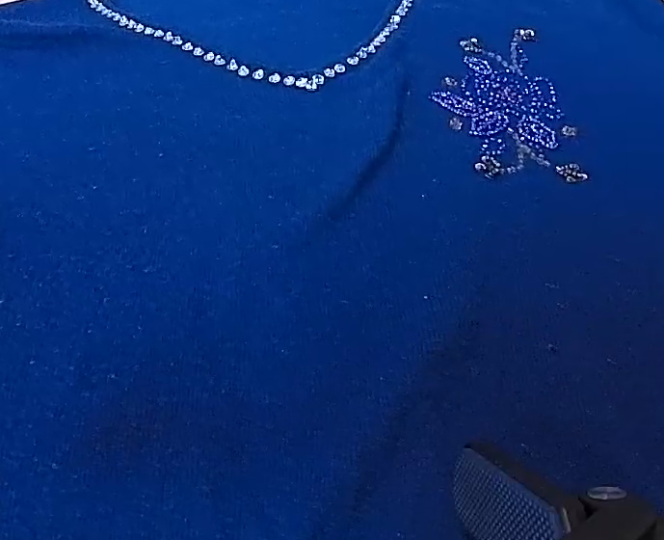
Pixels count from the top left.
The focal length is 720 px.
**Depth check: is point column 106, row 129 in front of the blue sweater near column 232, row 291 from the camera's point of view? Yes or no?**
No.

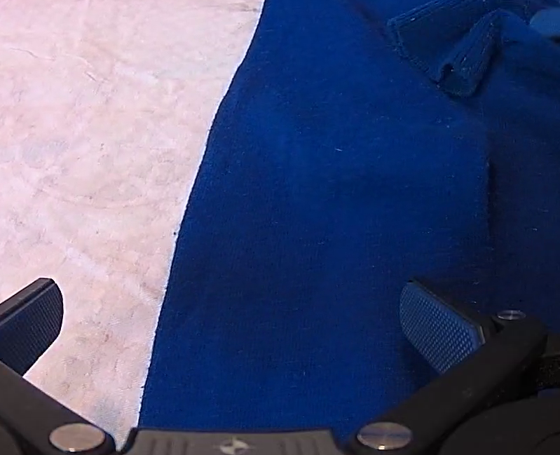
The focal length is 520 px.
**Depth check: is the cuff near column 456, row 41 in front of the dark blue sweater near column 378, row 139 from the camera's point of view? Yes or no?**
No.

